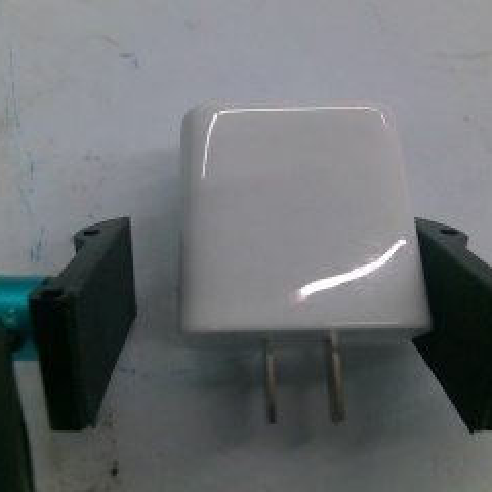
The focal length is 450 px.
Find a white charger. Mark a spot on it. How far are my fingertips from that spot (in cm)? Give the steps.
Where the fingertips would meet: at (263, 275), depth ≈ 11.4 cm
White charger: at (302, 259), depth ≈ 7.8 cm
Forward = object depth − fingertip depth = 7.8 − 11.4 = -3.6 cm
Right of the fingertips ≈ 0.4 cm
Down from the fingertips ≈ -0.5 cm
Straight-line distance = √(forward² + right² + down²) = √((-3.6)² + 0.4² + (-0.5)²) = 3.7 cm
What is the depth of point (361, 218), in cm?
8.1
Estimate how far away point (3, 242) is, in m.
0.111
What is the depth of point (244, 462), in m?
0.094
